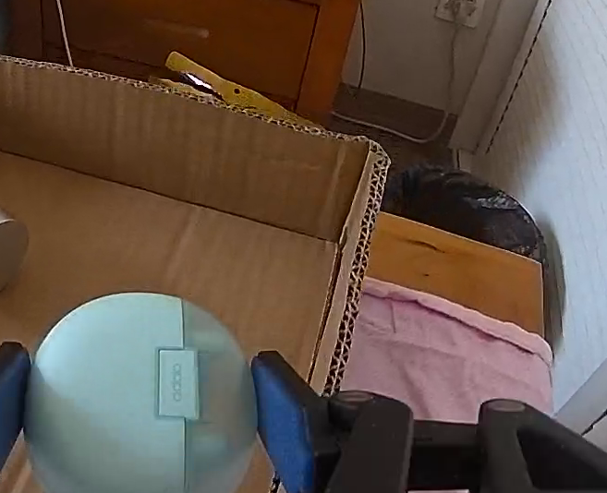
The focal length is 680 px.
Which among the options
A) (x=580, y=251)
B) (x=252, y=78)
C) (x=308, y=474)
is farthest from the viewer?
(x=252, y=78)

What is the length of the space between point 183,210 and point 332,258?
7.7cm

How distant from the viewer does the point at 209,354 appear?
12.7cm

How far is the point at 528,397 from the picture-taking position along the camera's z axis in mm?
315

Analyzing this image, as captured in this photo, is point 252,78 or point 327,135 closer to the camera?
point 327,135

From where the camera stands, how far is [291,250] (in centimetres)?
33.2

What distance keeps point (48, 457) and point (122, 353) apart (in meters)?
0.02

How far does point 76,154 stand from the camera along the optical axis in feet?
1.08

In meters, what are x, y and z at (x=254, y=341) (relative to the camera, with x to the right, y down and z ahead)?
(-0.020, 0.040, 0.291)

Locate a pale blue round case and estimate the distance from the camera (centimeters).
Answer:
(140, 415), 11.5 centimeters

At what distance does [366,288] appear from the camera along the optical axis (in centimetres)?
33.8

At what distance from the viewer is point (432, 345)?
32.4cm

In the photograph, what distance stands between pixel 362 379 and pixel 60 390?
0.665 feet

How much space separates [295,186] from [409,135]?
1.09 metres

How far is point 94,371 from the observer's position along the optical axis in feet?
0.39

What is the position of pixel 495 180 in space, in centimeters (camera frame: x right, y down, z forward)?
(35.2, -11.3, 121.1)

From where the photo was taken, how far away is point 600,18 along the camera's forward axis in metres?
0.85

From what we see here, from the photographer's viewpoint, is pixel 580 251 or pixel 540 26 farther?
pixel 540 26
